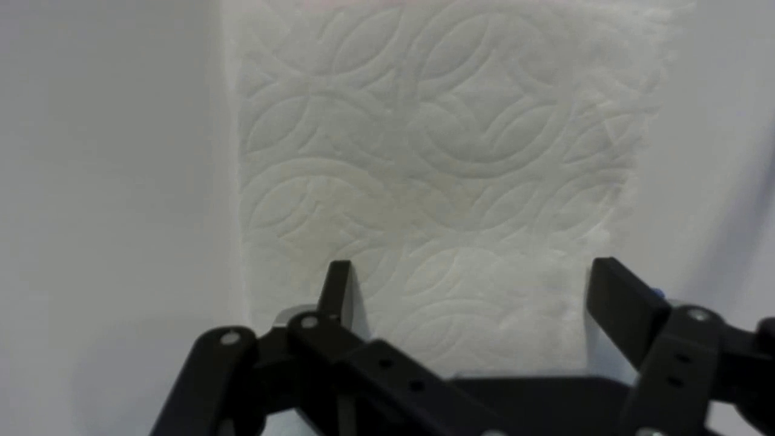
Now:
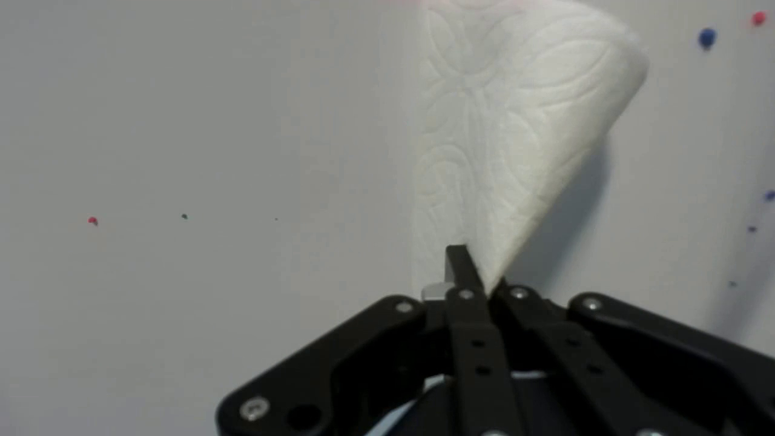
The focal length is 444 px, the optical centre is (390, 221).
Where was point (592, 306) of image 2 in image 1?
on the gripper
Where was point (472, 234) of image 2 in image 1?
moved
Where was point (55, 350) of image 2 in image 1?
out of view
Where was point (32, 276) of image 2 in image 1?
out of view
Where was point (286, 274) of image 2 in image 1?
out of view
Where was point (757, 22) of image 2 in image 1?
out of view
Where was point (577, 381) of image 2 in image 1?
on the gripper
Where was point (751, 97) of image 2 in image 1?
out of view
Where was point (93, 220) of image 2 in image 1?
out of view
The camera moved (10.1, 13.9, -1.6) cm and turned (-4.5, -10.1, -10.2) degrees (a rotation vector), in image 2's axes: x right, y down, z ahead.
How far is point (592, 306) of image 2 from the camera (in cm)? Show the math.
Same point in image 1: it moves with the camera, so can't triangulate
Depth by eye ≈ 11.8 cm
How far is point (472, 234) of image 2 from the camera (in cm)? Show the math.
Same point in image 1: it moved, so can't triangulate
Depth by eye ≈ 15.7 cm
